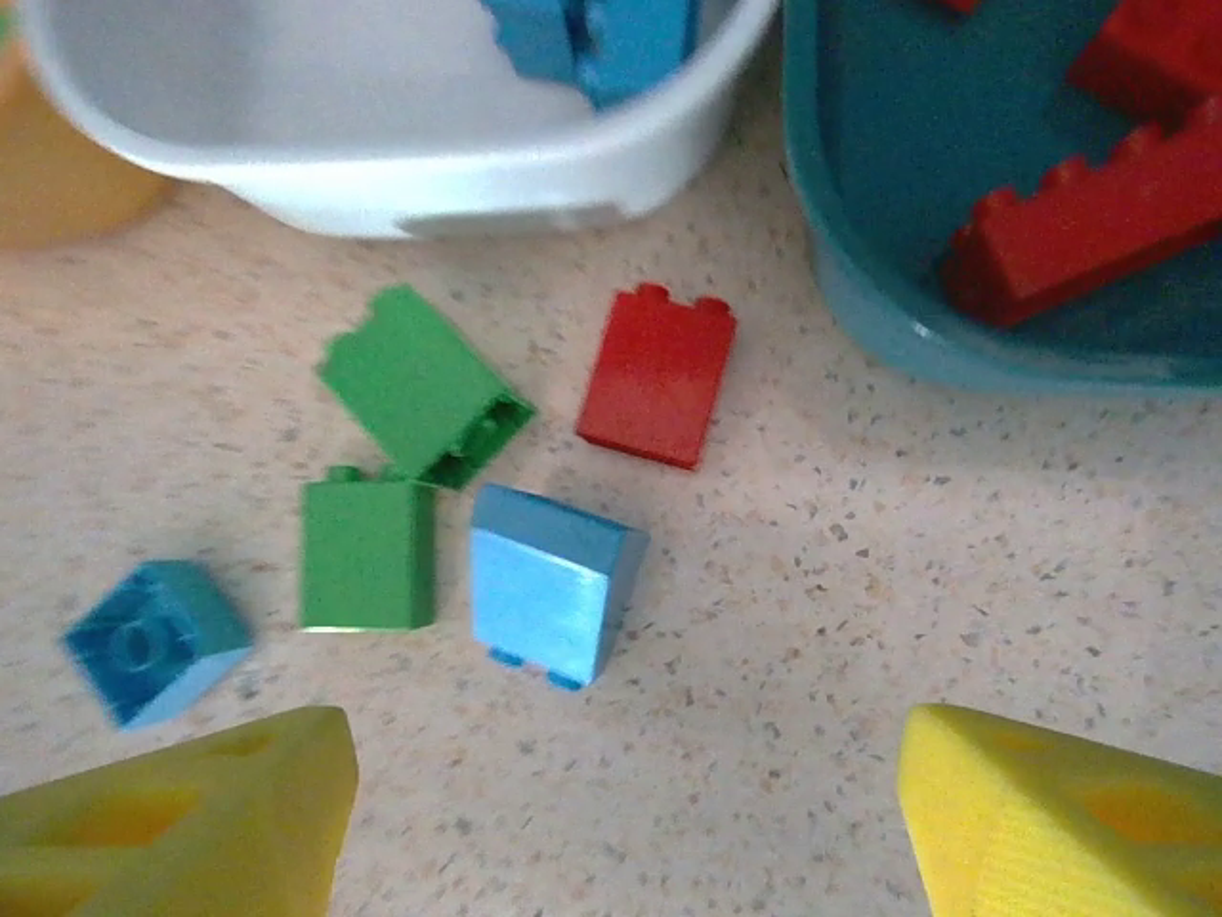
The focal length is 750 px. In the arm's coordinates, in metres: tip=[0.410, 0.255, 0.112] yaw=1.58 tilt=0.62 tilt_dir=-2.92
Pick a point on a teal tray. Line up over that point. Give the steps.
Teal tray: pixel (879, 172)
Spot straight below the gripper: (680, 658)
Error right in the picture ≈ 0.054 m
Error up in the picture ≈ 0.123 m
Picture right, in the arm's axes = (cos(yaw), sin(yaw)) = (cos(1.58), sin(1.58)) = (-0.009, 1.000)
Picture up, in the arm's axes = (-sin(yaw), cos(yaw)) = (-1.000, -0.009)
Move = error right * picture right + error up * picture up = 0.054 * (-0.009, 1.000) + 0.123 * (-1.000, -0.009) = (-0.123, 0.053) m
Target = tip + move = (0.410, 0.255) + (-0.123, 0.053) = (0.287, 0.308) m
Distance to move = sqrt((-0.123)^2 + 0.053^2) = 0.134 m
Lined up already (within 0.02 m)? 0.134 >= 0.02, so no
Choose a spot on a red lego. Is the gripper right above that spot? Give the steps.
Red lego: pixel (659, 379)
Spot straight below the gripper: (680, 658)
Error right in the picture ≈ -0.002 m
Error up in the picture ≈ 0.069 m
Picture right, in the arm's axes = (cos(yaw), sin(yaw)) = (cos(1.58), sin(1.58)) = (-0.009, 1.000)
Picture up, in the arm's axes = (-sin(yaw), cos(yaw)) = (-1.000, -0.009)
Move = error right * picture right + error up * picture up = -0.002 * (-0.009, 1.000) + 0.069 * (-1.000, -0.009) = (-0.069, -0.003) m
Target = tip + move = (0.410, 0.255) + (-0.069, -0.003) = (0.341, 0.252) m
Distance to move = sqrt((-0.069)^2 + (-0.003)^2) = 0.069 m
Lined up (within 0.02 m)? 0.069 >= 0.02, so no
